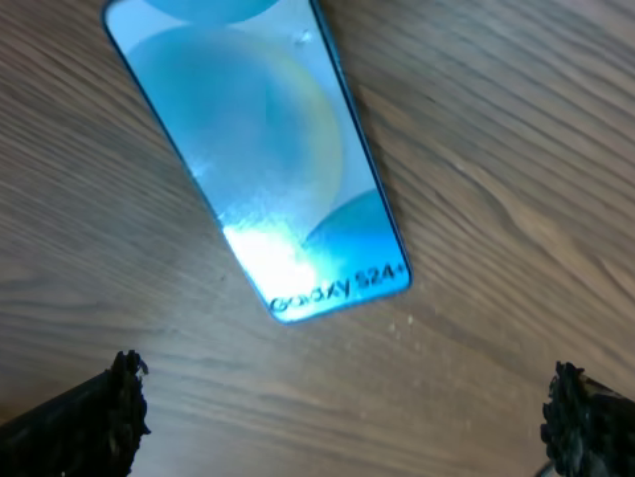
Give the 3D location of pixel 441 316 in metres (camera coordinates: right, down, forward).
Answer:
(0.067, 0.042, 0.227)

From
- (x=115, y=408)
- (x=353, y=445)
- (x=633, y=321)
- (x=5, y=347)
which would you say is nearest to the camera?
(x=115, y=408)

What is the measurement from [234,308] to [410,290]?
0.305 feet

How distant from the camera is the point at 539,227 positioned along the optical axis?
0.651 ft

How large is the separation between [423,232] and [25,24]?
0.181 meters

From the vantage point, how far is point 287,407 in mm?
268

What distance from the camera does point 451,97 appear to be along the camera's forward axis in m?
0.172

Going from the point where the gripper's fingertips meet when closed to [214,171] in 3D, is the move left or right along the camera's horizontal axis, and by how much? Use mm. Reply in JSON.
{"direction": "left", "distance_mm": 49}

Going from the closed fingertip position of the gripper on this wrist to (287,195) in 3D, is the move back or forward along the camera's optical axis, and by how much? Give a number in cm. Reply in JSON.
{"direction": "forward", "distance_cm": 9.3}

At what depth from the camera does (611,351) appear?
23.4 centimetres

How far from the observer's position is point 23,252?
0.221 metres

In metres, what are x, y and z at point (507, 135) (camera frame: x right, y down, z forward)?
(0.082, -0.044, 0.178)

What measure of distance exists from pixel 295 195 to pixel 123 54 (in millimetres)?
83

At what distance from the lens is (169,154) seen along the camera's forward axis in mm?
192

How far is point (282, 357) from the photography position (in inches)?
9.73

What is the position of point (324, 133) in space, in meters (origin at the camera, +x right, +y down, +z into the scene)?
(0.003, -0.042, 0.173)

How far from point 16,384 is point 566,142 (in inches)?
12.89

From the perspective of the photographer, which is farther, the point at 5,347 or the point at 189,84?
the point at 5,347

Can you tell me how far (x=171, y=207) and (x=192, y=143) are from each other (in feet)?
0.125

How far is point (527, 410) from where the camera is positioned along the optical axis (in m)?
0.260

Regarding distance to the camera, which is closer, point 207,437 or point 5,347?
point 5,347

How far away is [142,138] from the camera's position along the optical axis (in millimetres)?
189

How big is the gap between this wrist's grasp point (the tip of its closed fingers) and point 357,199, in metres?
0.105

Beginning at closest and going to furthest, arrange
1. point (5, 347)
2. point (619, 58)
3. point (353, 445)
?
point (619, 58) < point (5, 347) < point (353, 445)

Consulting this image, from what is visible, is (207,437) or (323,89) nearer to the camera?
(323,89)

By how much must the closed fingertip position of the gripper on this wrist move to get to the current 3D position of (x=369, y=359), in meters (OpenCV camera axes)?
(0.024, 0.036, 0.150)

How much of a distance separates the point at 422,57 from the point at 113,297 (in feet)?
0.627
